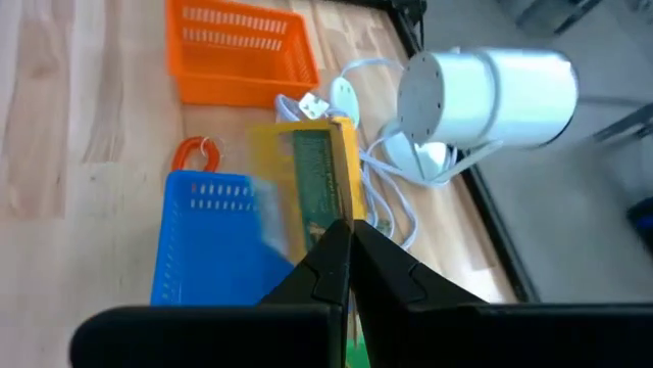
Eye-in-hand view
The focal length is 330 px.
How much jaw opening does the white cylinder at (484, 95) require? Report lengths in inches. approx. 3.5 inches
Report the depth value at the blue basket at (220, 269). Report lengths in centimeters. approx. 29.3 centimeters
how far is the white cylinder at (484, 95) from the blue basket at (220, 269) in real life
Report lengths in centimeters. approx. 28.6 centimeters
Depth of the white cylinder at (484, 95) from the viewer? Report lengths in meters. approx. 0.308 meters
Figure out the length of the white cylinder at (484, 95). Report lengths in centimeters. approx. 17.4 centimeters
